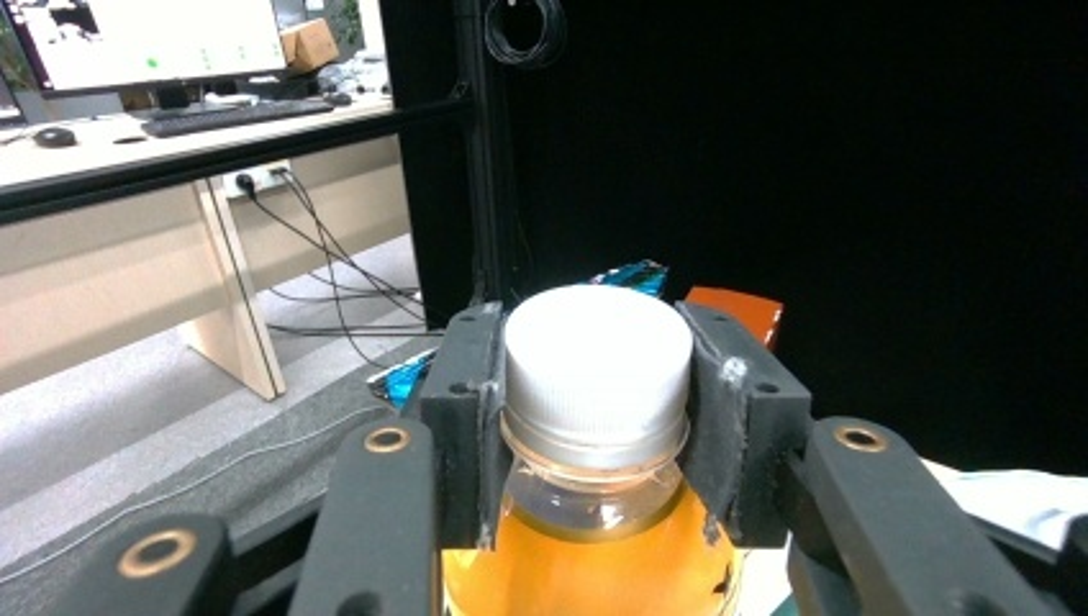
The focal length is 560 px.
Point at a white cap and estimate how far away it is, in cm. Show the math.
Position in the image: (599, 340)
Edges: (507, 377), (687, 382)
Size in the image = √((687 − 507)² + (382 − 377)²) = 180 px
Physical size ≈ 2.8 cm
Depth = focal length × physical size ÷ size in the image = 560 × 2.8 ÷ 180 = 8.7 cm
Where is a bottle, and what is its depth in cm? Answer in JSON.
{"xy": [601, 547], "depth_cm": 8.9}
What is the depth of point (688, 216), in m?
1.131
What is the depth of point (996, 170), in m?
0.812
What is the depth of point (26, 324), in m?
1.113
